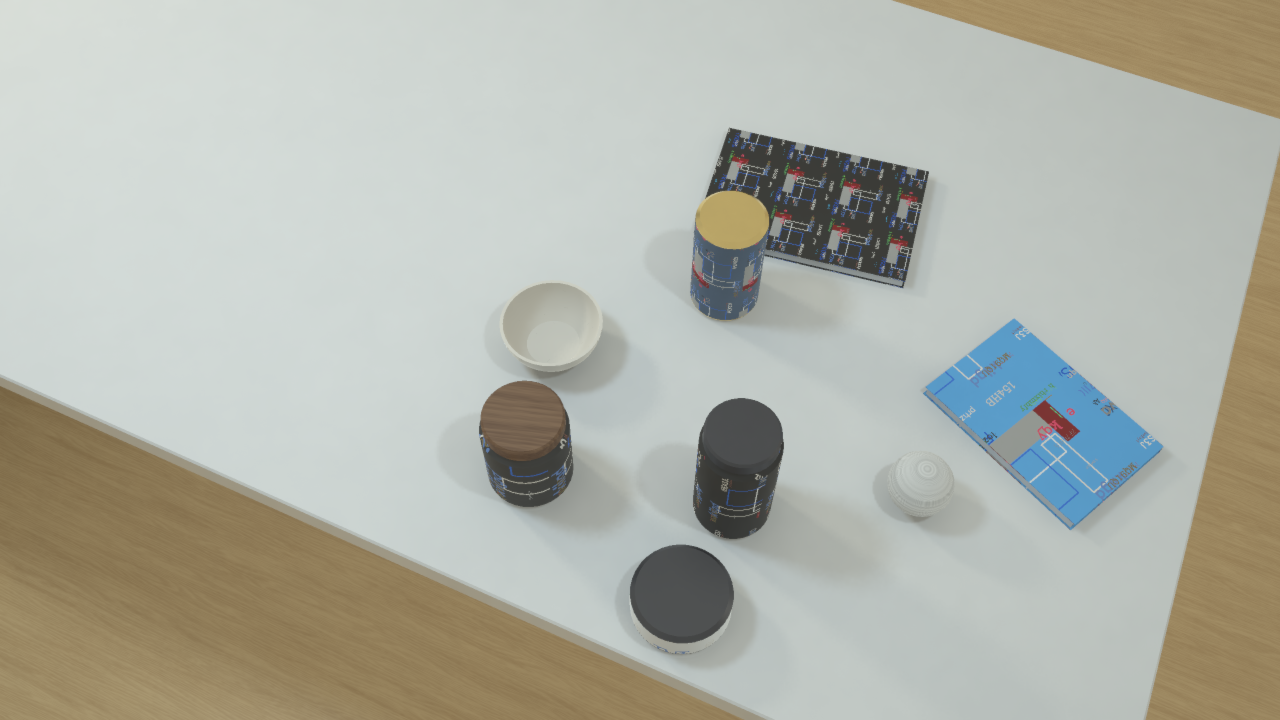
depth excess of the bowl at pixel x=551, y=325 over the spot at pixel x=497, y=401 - 156 mm
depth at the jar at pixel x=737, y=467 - 952 mm
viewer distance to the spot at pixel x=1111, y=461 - 1093 mm
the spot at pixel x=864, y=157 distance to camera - 1279 mm
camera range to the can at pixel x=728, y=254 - 1091 mm
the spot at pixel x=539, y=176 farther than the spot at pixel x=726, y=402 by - 299 mm
